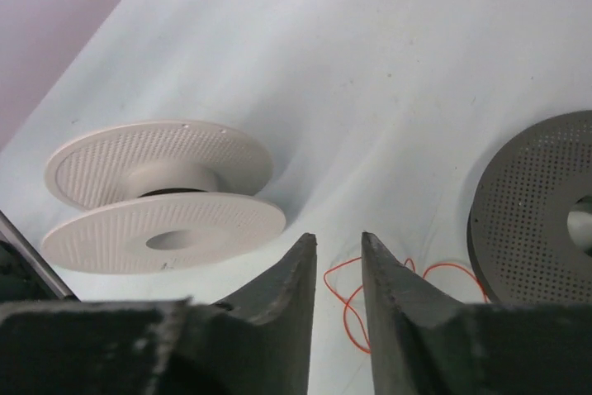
Q: Reading the photo left to right like a line of English text, do you come to the perforated flange at pixel (121, 230) after or before the photo's centre?
A) after
B) before
A: B
Q: If this photo were flipped top to bottom, would the perforated flange at pixel (121, 230) appear to the left or right of the dark grey perforated spool at pixel (588, 153)?
A) left
B) right
A: A
Q: If the robot must leave behind whichever item appears nearer the top of the photo, which of the dark grey perforated spool at pixel (588, 153) or the perforated flange at pixel (121, 230) does it take?
A) the dark grey perforated spool
B) the perforated flange
A: B
